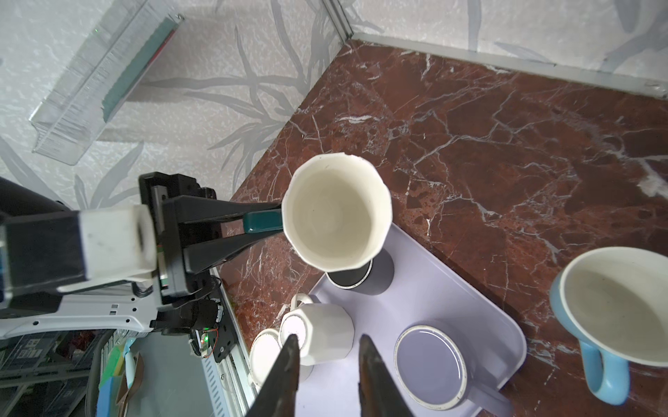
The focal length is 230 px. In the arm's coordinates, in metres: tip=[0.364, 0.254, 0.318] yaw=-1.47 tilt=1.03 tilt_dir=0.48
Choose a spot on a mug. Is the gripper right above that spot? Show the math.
Mug: pixel (321, 323)
Spot straight below the gripper: (429, 338)
Error right in the image ≈ -0.141 m
Error up in the image ≈ 0.016 m
Image right, in the arm's axes = (cos(yaw), sin(yaw)) = (cos(-1.47), sin(-1.47)) = (0.101, -0.995)
Image up, in the arm's axes = (-sin(yaw), cos(yaw)) = (0.995, 0.101)
Move = error right * image right + error up * image up = -0.141 * (0.101, -0.995) + 0.016 * (0.995, 0.101) = (0.002, 0.142) m
Goal = tip + move = (0.364, 0.254) + (0.002, 0.142) = (0.366, 0.396) m
Length of the move = sqrt(0.002^2 + 0.142^2) = 0.142 m
Lined up (within 0.02 m)? 0.142 >= 0.02, so no
